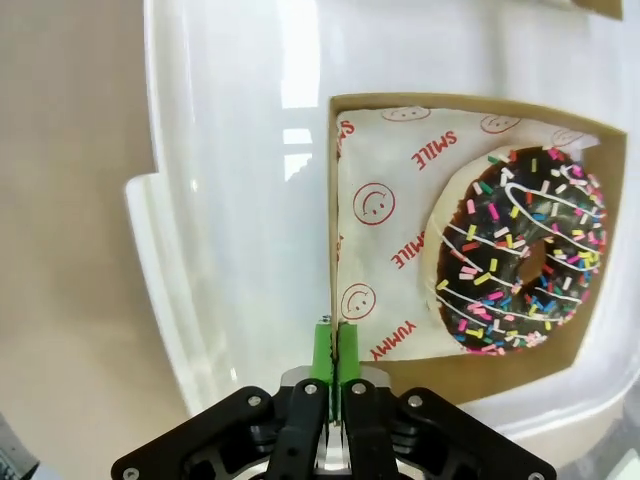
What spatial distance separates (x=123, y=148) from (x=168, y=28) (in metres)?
0.061

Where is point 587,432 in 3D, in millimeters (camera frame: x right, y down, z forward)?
(241, 166, 234)

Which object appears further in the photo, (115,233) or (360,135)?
(115,233)

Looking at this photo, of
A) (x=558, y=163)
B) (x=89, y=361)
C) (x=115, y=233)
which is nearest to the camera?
(x=558, y=163)

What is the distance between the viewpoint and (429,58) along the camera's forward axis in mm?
135

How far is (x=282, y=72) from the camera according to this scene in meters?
0.137

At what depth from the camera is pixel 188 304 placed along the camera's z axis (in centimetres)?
16.2

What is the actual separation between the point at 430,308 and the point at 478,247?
0.036 m

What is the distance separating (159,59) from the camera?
4.99 inches

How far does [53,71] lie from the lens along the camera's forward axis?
136 millimetres

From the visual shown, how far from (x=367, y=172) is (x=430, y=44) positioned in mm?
63

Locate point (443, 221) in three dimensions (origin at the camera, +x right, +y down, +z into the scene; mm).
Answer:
(47, -11, 135)

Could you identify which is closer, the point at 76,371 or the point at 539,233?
the point at 539,233

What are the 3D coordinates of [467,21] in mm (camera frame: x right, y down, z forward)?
(64, -99, 127)

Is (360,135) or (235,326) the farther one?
(235,326)

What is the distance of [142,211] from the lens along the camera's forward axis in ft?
0.447

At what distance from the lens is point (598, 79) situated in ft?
0.435

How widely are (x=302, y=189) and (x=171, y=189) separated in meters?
0.056

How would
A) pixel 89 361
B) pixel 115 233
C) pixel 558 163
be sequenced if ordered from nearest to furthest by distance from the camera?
pixel 558 163, pixel 115 233, pixel 89 361

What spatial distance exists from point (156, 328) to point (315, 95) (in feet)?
0.489

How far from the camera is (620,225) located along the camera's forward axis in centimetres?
16.2

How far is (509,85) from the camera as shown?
13.7cm

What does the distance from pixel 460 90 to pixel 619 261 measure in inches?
5.84
